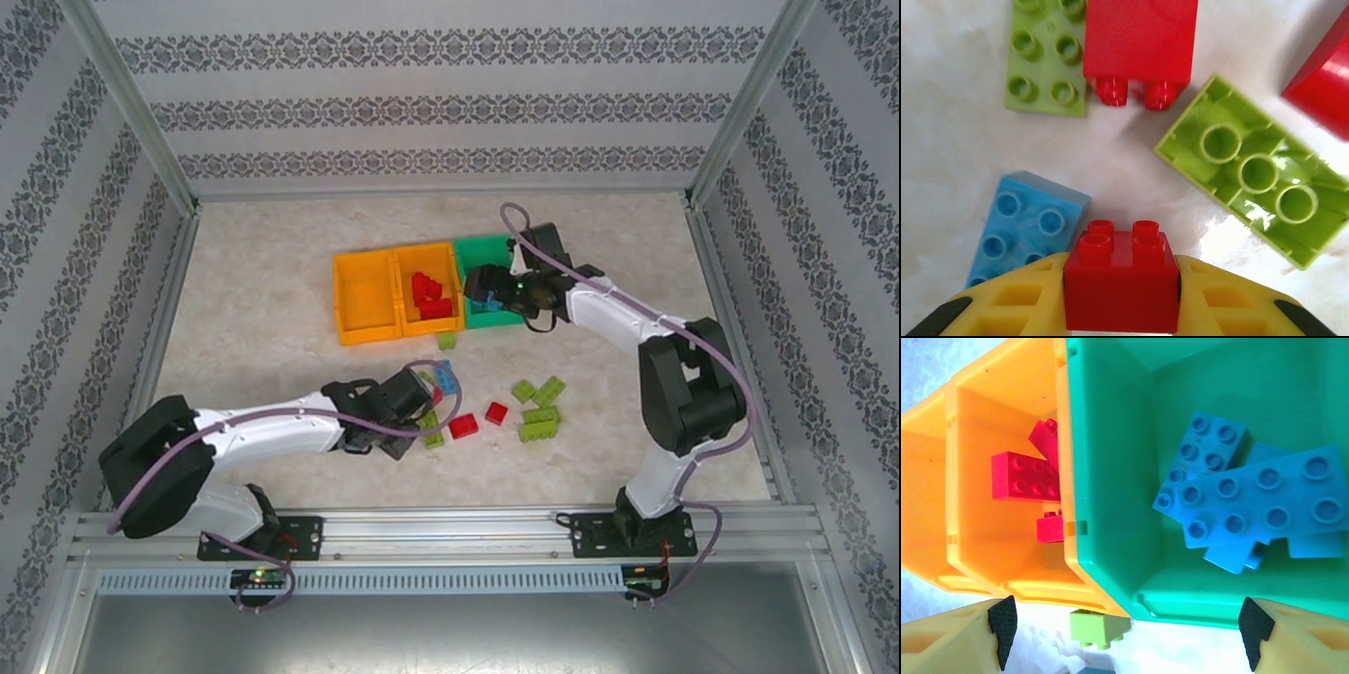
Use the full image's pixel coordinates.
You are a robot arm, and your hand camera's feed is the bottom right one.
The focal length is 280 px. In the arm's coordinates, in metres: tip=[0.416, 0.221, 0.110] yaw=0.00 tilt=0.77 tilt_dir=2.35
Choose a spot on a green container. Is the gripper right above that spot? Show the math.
Green container: at (1111, 443)
Spot straight below the gripper: (1189, 584)
Error right in the picture ≈ -0.032 m
Error up in the picture ≈ 0.074 m
Picture right, in the arm's axes = (cos(yaw), sin(yaw)) = (cos(0.00), sin(0.00)) = (1.000, 0.000)
Picture up, in the arm's axes = (-sin(yaw), cos(yaw)) = (0.000, 1.000)
Move = error right × picture right + error up × picture up = -0.032 × (1.000, 0.000) + 0.074 × (0.000, 1.000) = (-0.032, 0.074) m
Goal = tip + move = (0.416, 0.221) + (-0.032, 0.074) = (0.384, 0.295) m
Length of the move = √((-0.032)² + 0.074²) = 0.081 m
Lined up (within 0.02 m)? 0.081 ≥ 0.02, so no
